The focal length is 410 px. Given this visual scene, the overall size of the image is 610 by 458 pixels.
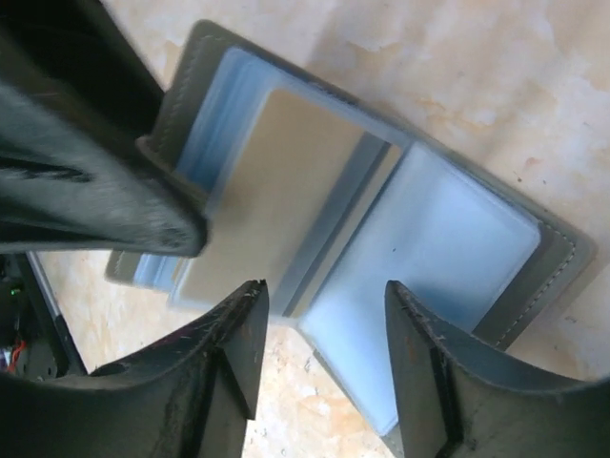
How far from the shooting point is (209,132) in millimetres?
133

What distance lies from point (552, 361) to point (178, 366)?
0.114m

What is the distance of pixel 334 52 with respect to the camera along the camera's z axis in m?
0.187

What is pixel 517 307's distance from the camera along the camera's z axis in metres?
0.129

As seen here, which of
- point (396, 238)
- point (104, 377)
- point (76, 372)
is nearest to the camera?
point (104, 377)

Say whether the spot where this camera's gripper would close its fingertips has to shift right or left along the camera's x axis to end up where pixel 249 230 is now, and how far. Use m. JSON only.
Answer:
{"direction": "left", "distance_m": 0.027}

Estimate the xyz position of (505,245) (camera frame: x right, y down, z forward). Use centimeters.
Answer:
(6.5, 0.5, 12.8)

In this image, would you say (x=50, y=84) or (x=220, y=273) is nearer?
(x=50, y=84)

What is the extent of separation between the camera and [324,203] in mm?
154

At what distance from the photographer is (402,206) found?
0.156m

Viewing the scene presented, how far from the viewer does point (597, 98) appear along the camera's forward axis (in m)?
0.119

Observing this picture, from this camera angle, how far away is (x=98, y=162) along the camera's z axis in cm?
12.0

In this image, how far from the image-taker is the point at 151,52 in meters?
0.290

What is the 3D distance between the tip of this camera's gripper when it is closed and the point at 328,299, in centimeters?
3.2

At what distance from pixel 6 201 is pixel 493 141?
15.8 centimetres

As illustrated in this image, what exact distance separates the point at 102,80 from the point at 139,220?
45mm

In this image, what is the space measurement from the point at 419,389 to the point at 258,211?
0.083m

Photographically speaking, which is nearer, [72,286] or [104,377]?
[104,377]

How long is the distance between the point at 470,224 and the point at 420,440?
7.4 cm

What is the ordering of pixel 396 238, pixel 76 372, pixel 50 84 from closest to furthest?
pixel 50 84 → pixel 396 238 → pixel 76 372

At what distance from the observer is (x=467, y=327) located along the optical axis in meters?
0.135

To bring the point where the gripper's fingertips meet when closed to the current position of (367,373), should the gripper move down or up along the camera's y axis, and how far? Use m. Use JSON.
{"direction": "down", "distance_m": 0.036}

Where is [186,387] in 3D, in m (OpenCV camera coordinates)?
(-0.019, 0.026, 0.068)

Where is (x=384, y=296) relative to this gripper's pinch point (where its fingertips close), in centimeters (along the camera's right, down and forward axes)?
(2.3, 0.4, 0.3)

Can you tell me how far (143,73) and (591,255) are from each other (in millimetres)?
151

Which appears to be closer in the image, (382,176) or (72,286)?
(382,176)

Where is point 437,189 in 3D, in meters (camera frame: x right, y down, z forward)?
(0.048, -0.014, 0.146)
